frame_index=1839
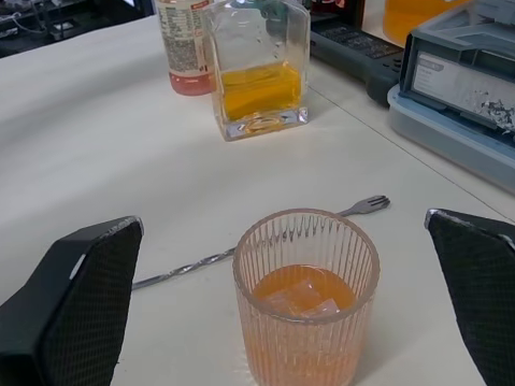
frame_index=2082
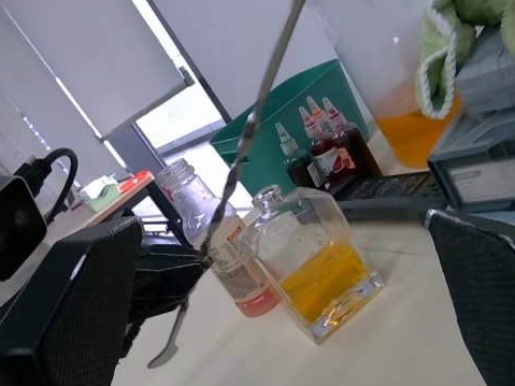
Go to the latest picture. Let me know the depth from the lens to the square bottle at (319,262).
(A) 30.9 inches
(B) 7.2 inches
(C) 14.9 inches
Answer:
(C)
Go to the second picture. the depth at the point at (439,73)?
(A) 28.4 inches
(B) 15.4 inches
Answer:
(B)
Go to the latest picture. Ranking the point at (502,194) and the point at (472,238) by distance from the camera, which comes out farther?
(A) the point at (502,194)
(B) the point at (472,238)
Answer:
(A)
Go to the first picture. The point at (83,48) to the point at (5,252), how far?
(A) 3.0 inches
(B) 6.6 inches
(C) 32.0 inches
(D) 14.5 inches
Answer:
(D)
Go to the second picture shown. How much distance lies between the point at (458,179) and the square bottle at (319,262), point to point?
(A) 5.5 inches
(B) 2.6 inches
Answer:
(A)
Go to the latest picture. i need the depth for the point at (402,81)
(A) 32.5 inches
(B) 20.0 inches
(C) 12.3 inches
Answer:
(B)
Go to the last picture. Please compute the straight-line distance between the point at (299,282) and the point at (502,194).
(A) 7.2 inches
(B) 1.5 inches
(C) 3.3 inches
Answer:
(A)
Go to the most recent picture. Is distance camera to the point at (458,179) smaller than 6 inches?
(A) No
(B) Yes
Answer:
(A)
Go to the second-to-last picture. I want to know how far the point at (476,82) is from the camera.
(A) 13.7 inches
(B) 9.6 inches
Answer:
(A)
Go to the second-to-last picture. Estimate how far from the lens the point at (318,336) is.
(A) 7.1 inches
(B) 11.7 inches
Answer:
(A)
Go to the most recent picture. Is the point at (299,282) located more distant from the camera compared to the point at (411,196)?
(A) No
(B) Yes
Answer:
(A)
